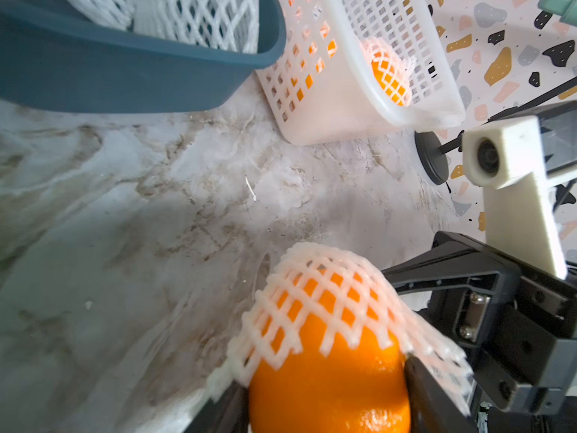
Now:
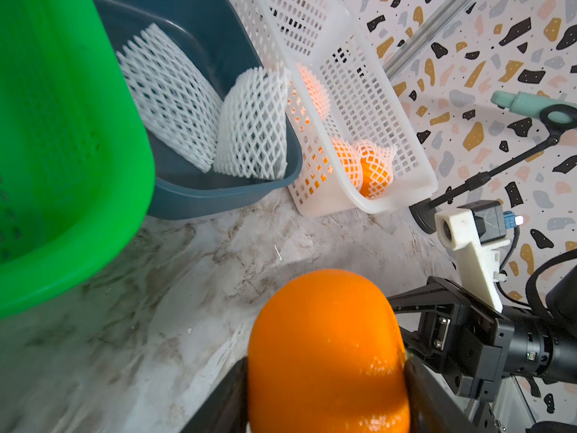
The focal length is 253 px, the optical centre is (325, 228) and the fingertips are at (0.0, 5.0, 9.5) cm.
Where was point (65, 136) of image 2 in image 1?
out of view
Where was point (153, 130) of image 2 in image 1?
out of view
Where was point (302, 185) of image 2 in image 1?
[286, 88]
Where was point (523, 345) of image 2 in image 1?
out of view
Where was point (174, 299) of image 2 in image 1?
[54, 251]
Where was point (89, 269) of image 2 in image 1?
out of view
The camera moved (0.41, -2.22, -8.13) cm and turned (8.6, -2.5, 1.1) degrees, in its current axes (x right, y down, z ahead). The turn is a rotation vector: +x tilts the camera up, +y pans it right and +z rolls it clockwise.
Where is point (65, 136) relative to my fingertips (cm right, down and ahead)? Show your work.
In image 1: out of view, so can't triangulate
Depth by eye ≈ 13.7 cm
Right of the camera ≈ -14.1 cm
Down from the camera ≈ -4.7 cm
Offset = (right, down, depth) - fingertips = (-14.1, -4.7, 13.7) - (0.0, 5.0, 9.5) = (-14.1, -9.7, 4.2) cm
Would the fingertips close on that exact spot? no
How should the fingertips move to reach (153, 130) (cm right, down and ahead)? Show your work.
In image 1: out of view, so can't triangulate
Depth by eye ≈ 20.1 cm
Right of the camera ≈ -13.7 cm
Down from the camera ≈ -7.3 cm
Offset = (right, down, depth) - fingertips = (-13.7, -7.3, 20.1) - (0.0, 5.0, 9.5) = (-13.7, -12.3, 10.6) cm
Would the fingertips close on that exact spot? no
